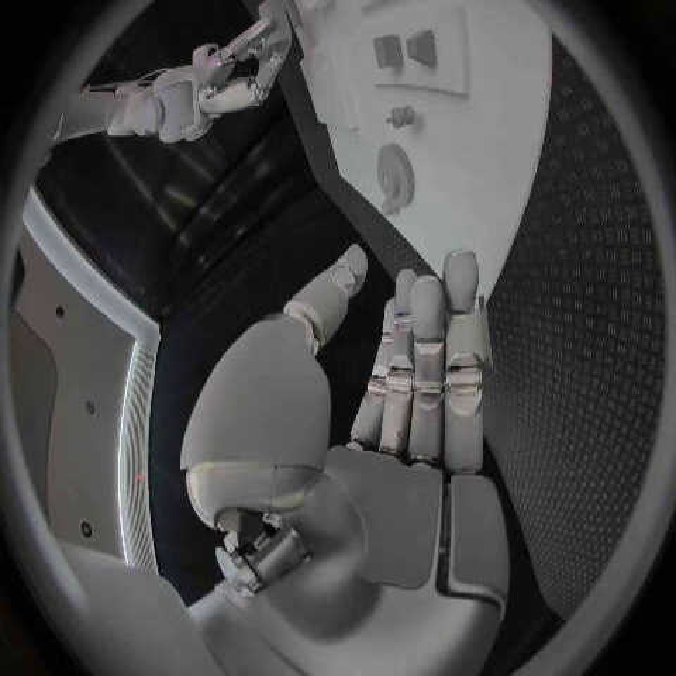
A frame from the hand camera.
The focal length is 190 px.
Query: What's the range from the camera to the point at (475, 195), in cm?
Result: The camera is separated from the point at (475, 195) by 11 cm.
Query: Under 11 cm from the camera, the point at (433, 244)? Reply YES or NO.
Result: NO
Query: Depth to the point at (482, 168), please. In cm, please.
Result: The point at (482, 168) lies at roughly 9 cm from the camera.
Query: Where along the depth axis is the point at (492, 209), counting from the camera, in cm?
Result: The camera is separated from the point at (492, 209) by 10 cm.
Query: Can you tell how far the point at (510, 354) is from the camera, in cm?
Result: The distance between the lens and the point at (510, 354) is 14 cm.
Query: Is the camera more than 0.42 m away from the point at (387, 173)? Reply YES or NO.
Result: NO
